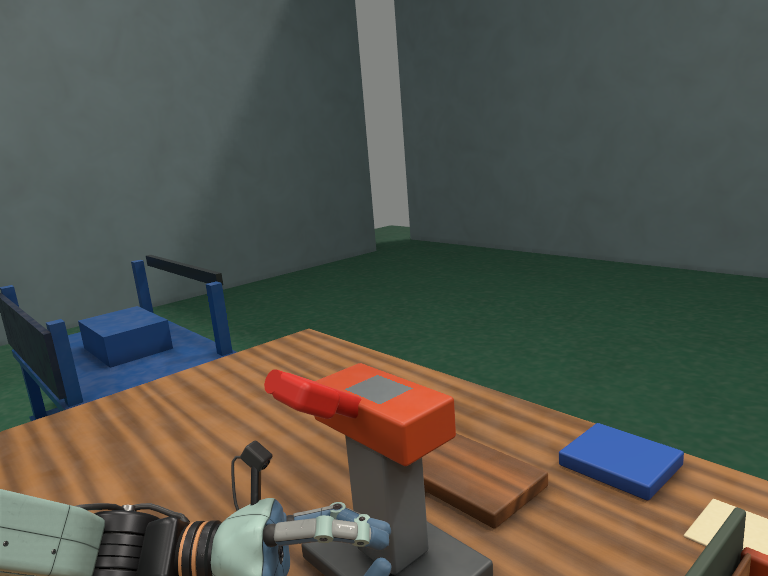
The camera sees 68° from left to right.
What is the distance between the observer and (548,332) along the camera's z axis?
12.712 feet

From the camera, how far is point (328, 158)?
644.9 centimetres

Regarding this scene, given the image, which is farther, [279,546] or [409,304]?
[409,304]

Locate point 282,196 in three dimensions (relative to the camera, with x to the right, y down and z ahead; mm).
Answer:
(-1087, -980, 6118)

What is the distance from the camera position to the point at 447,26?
646.0 centimetres

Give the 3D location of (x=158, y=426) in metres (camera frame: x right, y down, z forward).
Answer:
(-0.442, 0.272, 1.120)

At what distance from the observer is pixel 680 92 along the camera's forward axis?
4841 millimetres

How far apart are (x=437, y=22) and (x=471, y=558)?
6.790m

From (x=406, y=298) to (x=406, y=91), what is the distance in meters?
3.366

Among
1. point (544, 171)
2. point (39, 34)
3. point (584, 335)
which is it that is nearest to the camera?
point (584, 335)

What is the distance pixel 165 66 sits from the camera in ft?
16.814

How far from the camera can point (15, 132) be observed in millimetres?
4442

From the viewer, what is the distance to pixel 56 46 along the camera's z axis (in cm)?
454.5

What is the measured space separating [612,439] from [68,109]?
5.064m

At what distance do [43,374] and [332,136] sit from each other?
5250mm

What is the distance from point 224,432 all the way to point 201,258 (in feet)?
15.749

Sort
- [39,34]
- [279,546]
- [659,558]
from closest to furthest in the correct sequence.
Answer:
1. [279,546]
2. [659,558]
3. [39,34]

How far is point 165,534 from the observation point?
0.531m

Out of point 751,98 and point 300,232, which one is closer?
point 751,98

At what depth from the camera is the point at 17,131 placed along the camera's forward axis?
444.9cm

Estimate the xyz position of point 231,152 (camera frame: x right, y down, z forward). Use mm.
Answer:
(-1511, -1343, 5660)

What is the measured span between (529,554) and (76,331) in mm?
4930

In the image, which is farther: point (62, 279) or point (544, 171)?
point (544, 171)
